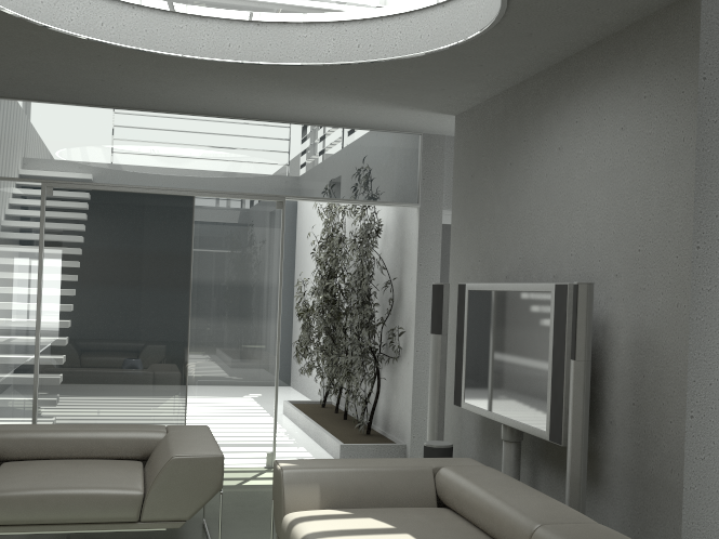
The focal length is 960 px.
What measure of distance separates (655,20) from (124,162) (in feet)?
14.2

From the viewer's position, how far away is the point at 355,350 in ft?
27.0

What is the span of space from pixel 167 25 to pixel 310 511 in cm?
289

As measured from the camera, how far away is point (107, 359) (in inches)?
283

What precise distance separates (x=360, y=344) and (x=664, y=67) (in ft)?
14.8

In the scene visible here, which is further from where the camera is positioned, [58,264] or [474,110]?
[58,264]

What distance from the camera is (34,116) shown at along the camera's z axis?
714cm

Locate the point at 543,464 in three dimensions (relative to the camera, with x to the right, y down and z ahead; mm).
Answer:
(1014, 1077, 5236)

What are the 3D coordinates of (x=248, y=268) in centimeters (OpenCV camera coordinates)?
(-86, 0, 744)

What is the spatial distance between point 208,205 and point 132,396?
155 cm

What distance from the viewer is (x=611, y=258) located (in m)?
4.59

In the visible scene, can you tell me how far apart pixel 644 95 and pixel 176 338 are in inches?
166

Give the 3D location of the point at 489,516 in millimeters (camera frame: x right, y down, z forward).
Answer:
(518, 987, 3797)

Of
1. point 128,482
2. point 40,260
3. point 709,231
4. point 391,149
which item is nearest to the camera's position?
point 709,231

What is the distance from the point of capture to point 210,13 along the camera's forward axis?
5571 mm

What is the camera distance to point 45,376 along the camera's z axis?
279 inches

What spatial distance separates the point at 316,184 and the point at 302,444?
8.09 feet

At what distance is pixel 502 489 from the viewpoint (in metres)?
3.97

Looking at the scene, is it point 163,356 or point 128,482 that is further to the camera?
point 163,356

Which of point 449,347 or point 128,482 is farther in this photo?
point 449,347

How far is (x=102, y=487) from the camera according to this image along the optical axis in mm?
4583

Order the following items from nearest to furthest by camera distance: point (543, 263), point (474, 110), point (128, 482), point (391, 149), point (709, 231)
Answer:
1. point (709, 231)
2. point (128, 482)
3. point (543, 263)
4. point (474, 110)
5. point (391, 149)

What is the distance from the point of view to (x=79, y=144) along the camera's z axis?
7.21m
